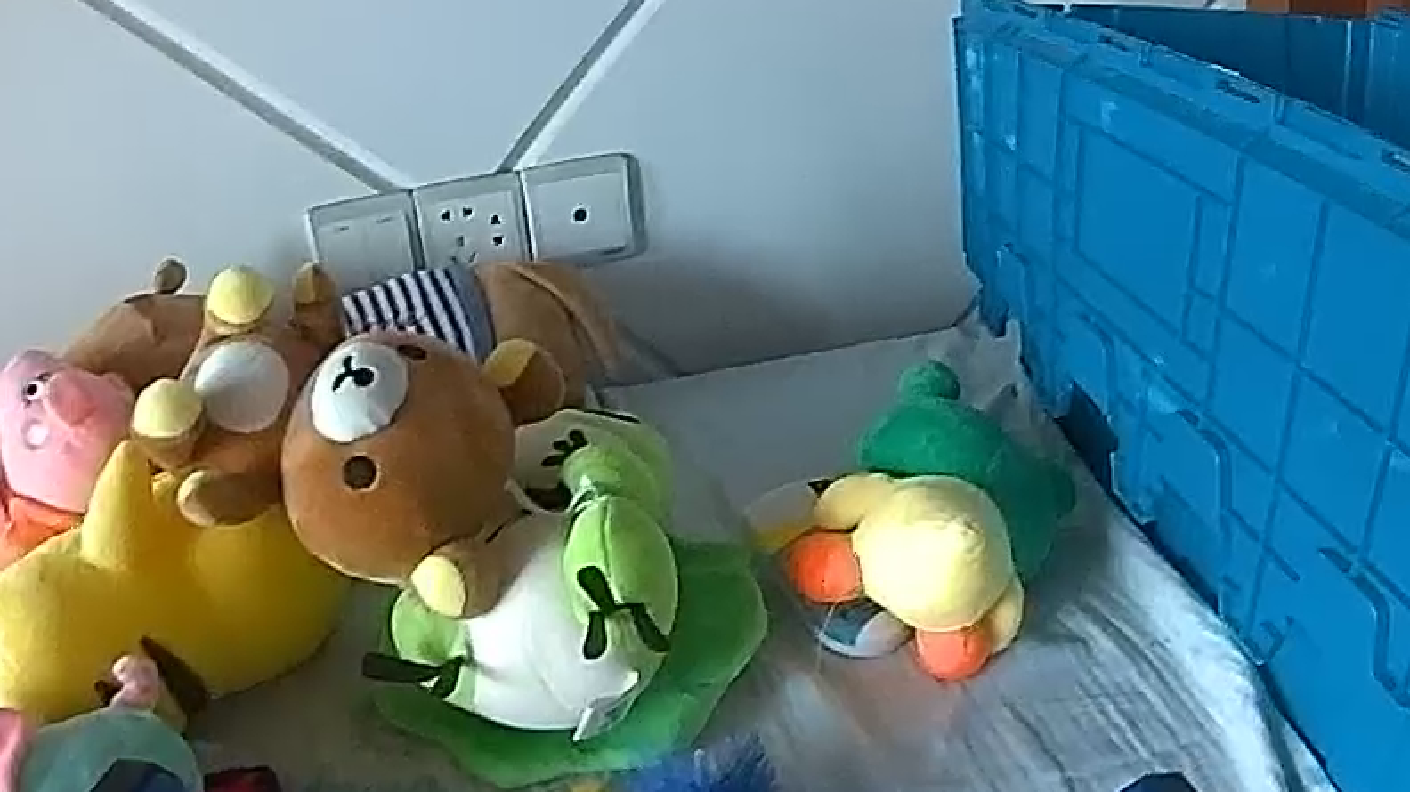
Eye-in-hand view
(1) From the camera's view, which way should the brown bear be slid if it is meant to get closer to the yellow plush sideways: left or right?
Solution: left
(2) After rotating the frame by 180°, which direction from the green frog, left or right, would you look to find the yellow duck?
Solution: left
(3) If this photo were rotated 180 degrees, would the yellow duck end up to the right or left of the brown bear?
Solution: left
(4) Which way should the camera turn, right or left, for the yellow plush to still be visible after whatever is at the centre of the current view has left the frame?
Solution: left
